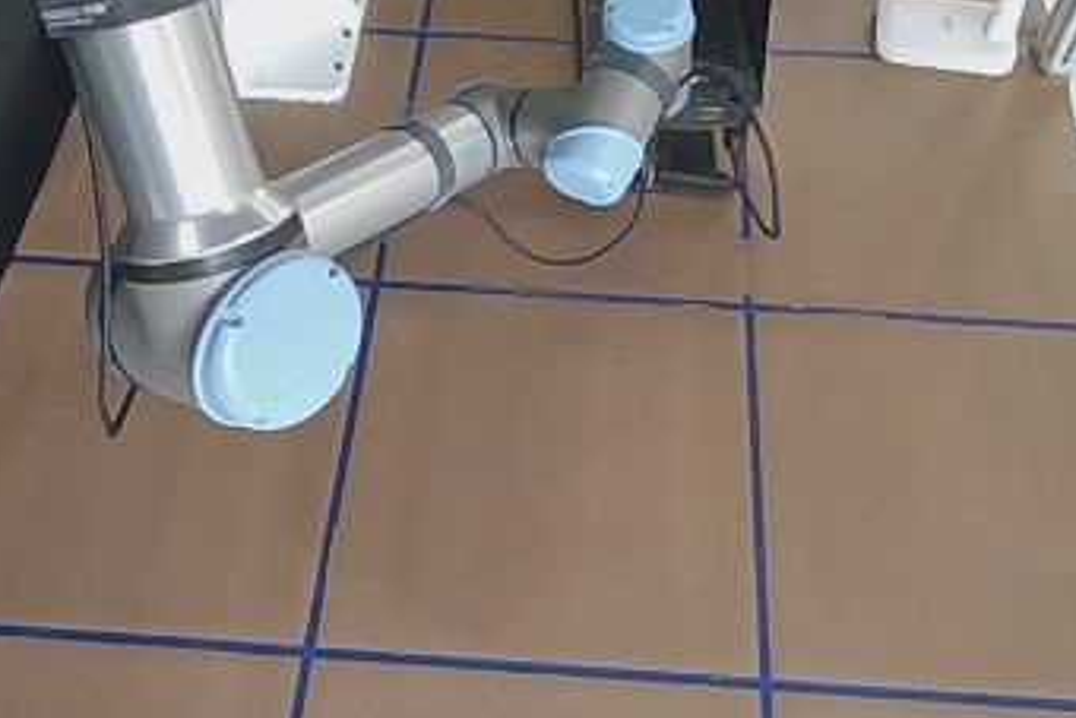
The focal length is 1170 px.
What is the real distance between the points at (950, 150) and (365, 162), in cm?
75.9
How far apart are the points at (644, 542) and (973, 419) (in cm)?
36.0
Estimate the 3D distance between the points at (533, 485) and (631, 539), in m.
0.107
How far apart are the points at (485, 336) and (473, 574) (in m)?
0.264
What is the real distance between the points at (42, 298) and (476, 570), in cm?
55.5
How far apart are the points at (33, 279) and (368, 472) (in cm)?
44.0
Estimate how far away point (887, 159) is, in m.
1.361
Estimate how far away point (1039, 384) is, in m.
1.185
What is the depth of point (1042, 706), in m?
0.997
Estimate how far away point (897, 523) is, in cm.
109.6
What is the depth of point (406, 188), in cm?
97.1
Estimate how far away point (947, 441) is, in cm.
115.0
